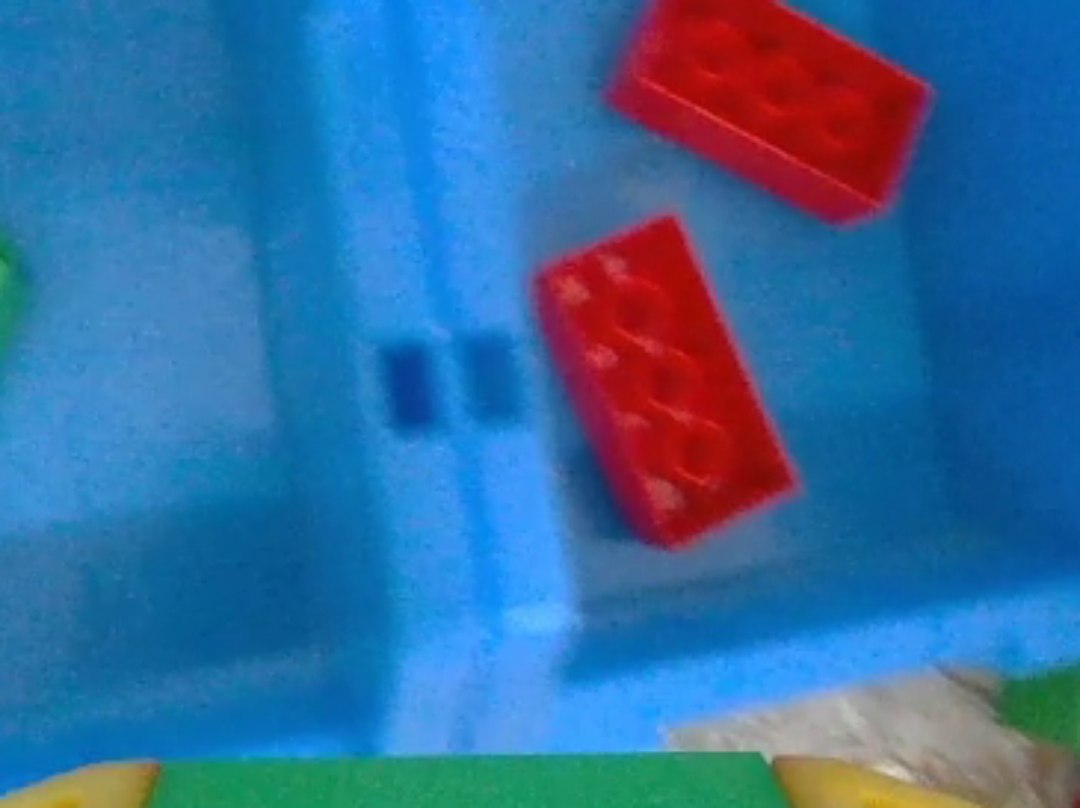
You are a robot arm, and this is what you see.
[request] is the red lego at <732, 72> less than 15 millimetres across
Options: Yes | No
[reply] No
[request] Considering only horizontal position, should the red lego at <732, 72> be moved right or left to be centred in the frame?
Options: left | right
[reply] left
